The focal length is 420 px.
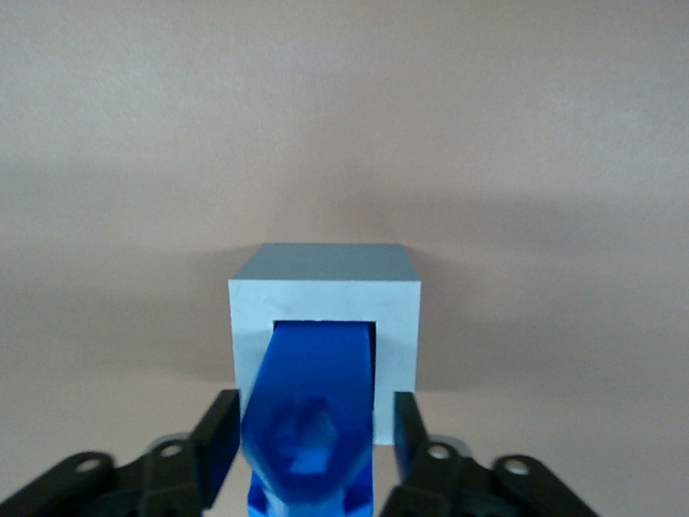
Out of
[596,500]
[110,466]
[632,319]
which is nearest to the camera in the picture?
[110,466]

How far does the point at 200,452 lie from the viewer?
110 millimetres

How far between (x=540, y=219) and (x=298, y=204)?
0.508ft

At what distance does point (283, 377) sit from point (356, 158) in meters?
0.149

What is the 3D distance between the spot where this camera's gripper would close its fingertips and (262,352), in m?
0.056

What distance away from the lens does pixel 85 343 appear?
0.285m

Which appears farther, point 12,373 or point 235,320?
point 12,373

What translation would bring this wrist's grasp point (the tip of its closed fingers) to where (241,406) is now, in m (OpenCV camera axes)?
(-0.044, 0.020, 0.051)

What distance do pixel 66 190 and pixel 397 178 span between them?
208 millimetres

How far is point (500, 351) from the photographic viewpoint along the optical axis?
0.948 feet

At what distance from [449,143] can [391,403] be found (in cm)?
15.5

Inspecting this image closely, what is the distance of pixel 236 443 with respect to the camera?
0.460ft

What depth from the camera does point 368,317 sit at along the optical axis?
197mm

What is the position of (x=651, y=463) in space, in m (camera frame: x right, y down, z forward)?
(0.231, 0.156, 0.314)

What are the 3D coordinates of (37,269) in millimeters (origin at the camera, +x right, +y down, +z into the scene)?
(-206, 7, 271)

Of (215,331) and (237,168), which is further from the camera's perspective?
(215,331)

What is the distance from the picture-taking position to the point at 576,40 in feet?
0.781

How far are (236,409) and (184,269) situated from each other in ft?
0.509

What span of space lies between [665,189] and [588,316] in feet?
0.308

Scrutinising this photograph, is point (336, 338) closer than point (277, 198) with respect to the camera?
Yes

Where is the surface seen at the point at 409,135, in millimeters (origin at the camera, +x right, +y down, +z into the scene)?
(36, -75, 251)

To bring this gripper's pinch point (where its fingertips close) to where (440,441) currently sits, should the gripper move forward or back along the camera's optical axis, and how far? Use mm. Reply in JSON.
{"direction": "back", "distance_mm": 44}

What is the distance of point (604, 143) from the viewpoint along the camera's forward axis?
25.3 cm

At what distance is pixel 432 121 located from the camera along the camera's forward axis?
0.249 meters

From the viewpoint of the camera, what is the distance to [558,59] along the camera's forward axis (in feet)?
0.789

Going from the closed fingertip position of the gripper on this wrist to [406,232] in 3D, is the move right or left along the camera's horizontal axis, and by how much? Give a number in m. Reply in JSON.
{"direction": "right", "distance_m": 0.046}

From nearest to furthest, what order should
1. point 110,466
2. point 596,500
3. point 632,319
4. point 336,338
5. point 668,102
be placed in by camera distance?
1. point 110,466
2. point 336,338
3. point 668,102
4. point 632,319
5. point 596,500
